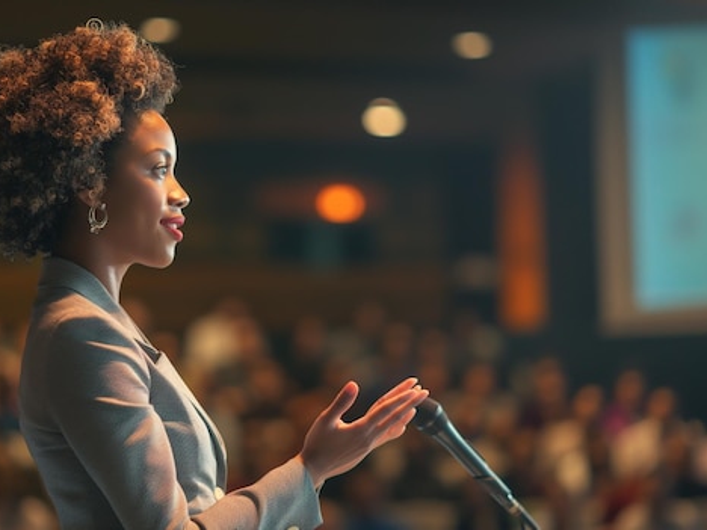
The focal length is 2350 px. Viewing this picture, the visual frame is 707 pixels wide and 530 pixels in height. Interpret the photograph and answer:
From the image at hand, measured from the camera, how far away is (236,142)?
57.1 feet

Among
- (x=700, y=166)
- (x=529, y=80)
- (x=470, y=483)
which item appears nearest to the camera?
(x=470, y=483)

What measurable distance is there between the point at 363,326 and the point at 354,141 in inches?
181

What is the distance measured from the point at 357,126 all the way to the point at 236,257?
1.31 metres

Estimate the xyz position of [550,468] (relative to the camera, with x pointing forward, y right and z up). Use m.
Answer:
(10.09, 0.85, -0.88)

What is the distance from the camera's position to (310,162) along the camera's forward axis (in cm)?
1772

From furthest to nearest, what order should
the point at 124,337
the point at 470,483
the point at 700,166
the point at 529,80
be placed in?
the point at 529,80 → the point at 700,166 → the point at 470,483 → the point at 124,337

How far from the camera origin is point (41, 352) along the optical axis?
213cm

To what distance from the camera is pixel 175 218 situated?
2.33 metres

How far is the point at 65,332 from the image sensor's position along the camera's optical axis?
2.11 meters

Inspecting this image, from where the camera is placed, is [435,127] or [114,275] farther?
[435,127]

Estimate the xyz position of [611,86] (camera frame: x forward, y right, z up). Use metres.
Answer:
(13.96, 1.53, 1.06)

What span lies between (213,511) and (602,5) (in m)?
11.1

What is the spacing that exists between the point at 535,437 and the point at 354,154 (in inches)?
287

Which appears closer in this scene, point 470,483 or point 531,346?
point 470,483

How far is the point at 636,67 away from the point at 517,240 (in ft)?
14.7

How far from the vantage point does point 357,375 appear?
1141 cm

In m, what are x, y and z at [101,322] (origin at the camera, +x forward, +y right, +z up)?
(2.14, -0.23, -0.05)

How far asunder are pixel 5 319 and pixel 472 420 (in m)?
5.95

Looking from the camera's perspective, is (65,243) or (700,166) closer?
(65,243)

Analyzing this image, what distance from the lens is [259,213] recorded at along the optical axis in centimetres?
1757

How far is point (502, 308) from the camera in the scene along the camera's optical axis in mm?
17427

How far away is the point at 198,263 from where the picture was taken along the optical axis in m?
16.9
